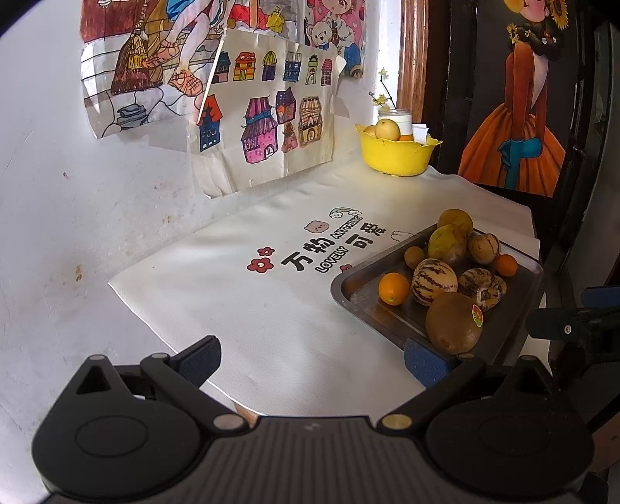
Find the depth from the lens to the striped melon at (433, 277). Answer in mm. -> Roughly 270 millimetres from the viewpoint.
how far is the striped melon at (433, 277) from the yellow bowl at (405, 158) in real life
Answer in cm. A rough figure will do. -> 42 centimetres or so.
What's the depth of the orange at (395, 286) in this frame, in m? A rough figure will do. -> The depth is 0.29 metres.
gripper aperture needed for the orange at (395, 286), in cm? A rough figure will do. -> Best guess: 3 centimetres.
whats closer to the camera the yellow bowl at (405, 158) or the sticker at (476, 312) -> The sticker.
